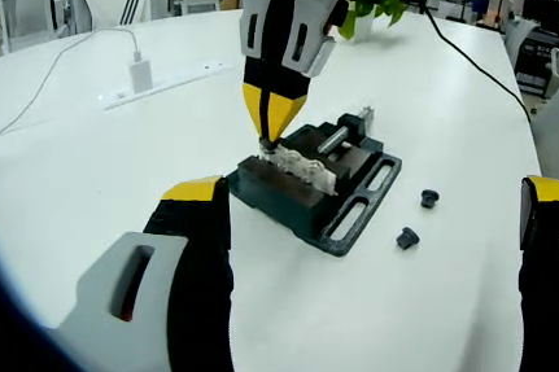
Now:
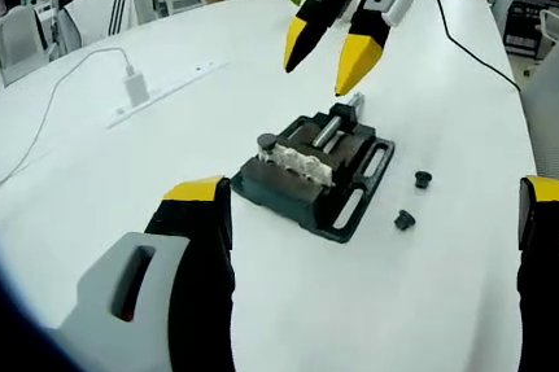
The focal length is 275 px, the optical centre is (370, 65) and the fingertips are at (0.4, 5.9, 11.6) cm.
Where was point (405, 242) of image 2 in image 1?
[406, 260]
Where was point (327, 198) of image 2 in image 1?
[327, 207]
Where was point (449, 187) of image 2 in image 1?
[455, 207]
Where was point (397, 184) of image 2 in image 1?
[402, 201]
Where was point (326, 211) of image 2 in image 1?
[324, 221]
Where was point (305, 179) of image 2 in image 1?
[305, 184]
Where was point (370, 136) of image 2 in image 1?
[377, 151]
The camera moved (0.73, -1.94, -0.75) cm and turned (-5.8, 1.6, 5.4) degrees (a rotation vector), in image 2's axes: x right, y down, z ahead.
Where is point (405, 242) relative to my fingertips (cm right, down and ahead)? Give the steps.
Same point in image 1: (406, 260)
Lens distortion: too large to triangulate
Estimated depth ~ 20.3 cm
Right of the camera ~ 3.1 cm
Down from the camera ~ 15.5 cm
From the fingertips = (right, down, depth) - fingertips = (3.1, 15.5, 20.3) - (0.4, 5.9, 11.6) = (2.7, 9.6, 8.7) cm
Would closing now pinch that exact spot? no
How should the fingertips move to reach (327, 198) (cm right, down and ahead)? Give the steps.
Same point in image 1: (327, 207)
Lens distortion: large, but it mostly cancels out here
With the camera's turn undone = (327, 207) rotated by (5.8, -1.6, -5.4) degrees = (333, 177)
Disparity in y = 177 - 198 = -21 px
Pixels from centre = 177 - 65 = 112 px
Depth = (focal length * move down - pixels from centre * move ahead) / disparity = (275 * (-1.94) - 112 * (-0.75)) / (-21) = (-533.5 - (-84)) / (-21) = -449.5 / (-21) = 21.4 cm
Right of the camera ~ -3.7 cm
Down from the camera ~ 11.5 cm
From the fingertips = (right, down, depth) - fingertips = (-3.7, 11.5, 21.4) - (0.4, 5.9, 11.6) = (-4.1, 5.6, 9.8) cm
Would closing now pinch that exact spot? no
